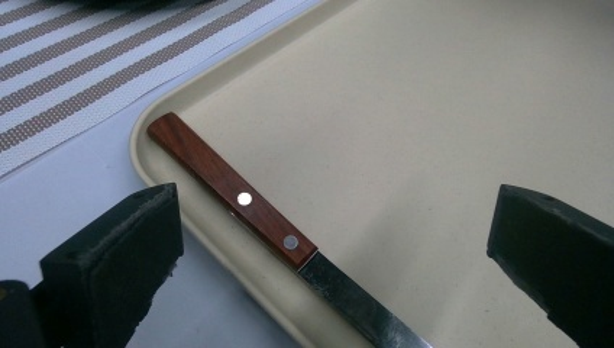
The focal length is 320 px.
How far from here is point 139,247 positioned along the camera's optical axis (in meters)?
0.070

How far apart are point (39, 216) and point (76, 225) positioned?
1.7 cm

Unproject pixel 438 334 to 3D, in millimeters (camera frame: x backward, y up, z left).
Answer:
(-126, -65, -53)

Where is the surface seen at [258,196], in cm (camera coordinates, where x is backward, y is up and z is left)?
(-13.9, -1.0, 2.1)

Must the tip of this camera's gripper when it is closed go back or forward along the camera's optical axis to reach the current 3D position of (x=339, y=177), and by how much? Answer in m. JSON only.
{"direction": "forward", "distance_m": 0.045}

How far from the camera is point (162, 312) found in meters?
0.123

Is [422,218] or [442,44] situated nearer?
[422,218]

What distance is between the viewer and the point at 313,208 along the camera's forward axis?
0.149 meters

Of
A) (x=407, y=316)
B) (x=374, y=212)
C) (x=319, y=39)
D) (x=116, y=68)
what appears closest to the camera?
(x=407, y=316)

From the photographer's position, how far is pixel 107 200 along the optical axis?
0.143 meters

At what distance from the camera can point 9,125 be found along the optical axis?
157 millimetres

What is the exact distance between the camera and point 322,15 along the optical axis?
21.4 centimetres

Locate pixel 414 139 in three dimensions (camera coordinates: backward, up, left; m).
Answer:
(-0.175, 0.019, -0.060)

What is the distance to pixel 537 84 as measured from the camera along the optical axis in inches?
8.25

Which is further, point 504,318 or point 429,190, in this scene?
point 429,190

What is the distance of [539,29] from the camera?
24.3 centimetres

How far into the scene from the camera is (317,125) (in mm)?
174

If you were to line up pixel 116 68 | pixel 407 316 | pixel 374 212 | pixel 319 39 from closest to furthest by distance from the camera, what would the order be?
pixel 407 316 < pixel 374 212 < pixel 116 68 < pixel 319 39

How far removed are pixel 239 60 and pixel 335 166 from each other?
8.3 cm

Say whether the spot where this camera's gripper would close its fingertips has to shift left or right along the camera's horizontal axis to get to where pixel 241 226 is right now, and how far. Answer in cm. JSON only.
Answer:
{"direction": "left", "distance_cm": 3.9}

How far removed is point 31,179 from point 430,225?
0.188 meters

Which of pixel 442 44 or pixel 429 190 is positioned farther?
pixel 442 44

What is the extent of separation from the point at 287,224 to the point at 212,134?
0.216 ft

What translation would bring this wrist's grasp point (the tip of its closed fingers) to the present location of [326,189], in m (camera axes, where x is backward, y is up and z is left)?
(-0.041, 0.000, 0.000)

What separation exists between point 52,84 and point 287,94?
13.0 centimetres

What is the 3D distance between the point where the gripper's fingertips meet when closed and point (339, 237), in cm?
3.7

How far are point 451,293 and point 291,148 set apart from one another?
0.100 meters
